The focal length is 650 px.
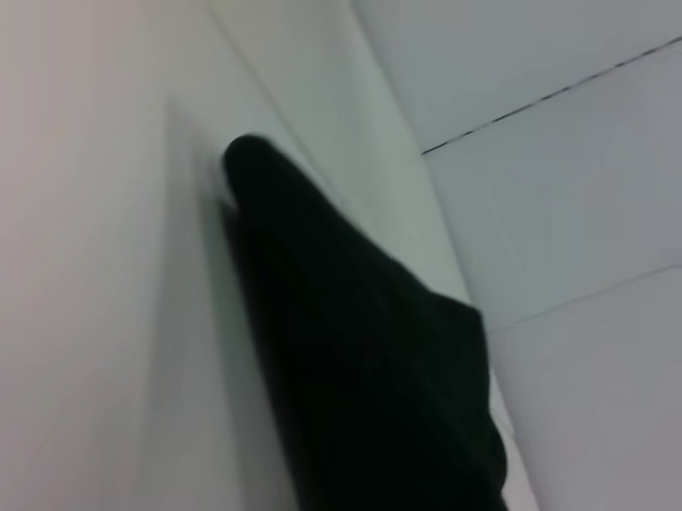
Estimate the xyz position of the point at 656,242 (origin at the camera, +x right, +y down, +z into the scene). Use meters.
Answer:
(0.448, -0.024, 0.910)

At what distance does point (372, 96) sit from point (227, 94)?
505mm

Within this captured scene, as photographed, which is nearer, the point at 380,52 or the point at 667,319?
the point at 667,319

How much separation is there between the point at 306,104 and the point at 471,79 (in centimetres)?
69.9

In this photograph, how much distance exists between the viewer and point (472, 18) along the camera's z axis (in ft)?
3.29

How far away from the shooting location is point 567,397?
868mm

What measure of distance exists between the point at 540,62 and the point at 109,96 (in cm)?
97.9

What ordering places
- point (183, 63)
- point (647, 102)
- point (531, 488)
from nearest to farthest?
point (183, 63) < point (531, 488) < point (647, 102)

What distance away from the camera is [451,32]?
101.7cm

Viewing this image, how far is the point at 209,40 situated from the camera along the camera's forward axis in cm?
30.9

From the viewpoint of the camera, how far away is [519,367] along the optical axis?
915mm

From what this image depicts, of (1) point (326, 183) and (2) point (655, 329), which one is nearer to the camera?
(1) point (326, 183)

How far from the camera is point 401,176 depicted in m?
0.76

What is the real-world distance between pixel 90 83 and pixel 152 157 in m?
0.03

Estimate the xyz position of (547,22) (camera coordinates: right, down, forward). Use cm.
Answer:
(32.9, -36.6, 101.1)

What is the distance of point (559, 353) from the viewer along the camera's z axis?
0.90 metres

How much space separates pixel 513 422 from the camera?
2.893 ft

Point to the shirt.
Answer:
(363, 363)
